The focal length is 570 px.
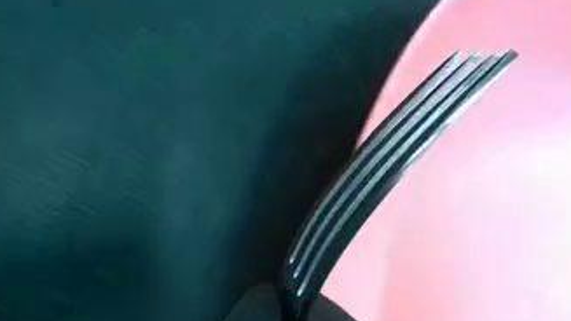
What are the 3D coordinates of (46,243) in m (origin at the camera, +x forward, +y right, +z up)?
(0.110, -0.049, -0.017)

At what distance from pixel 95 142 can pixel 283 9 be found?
0.205 ft

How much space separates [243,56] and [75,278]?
67 mm

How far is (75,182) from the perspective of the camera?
0.114 metres

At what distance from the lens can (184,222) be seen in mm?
132

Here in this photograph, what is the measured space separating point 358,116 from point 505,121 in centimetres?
6.1

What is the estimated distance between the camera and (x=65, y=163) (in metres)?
0.113

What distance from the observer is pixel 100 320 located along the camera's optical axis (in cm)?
11.8

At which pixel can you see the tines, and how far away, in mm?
(442,96), 115 mm

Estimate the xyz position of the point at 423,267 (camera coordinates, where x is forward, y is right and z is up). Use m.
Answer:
(0.175, 0.042, -0.033)

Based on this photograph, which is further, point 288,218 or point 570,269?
point 570,269

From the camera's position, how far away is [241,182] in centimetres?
14.3

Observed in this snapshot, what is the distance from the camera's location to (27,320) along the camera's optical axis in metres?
0.107

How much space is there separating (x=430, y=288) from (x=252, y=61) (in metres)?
0.090

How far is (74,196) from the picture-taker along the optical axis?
0.374 ft

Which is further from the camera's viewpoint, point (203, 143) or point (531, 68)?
point (531, 68)

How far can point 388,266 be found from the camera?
0.164 metres

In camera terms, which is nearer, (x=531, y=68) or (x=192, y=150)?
(x=192, y=150)
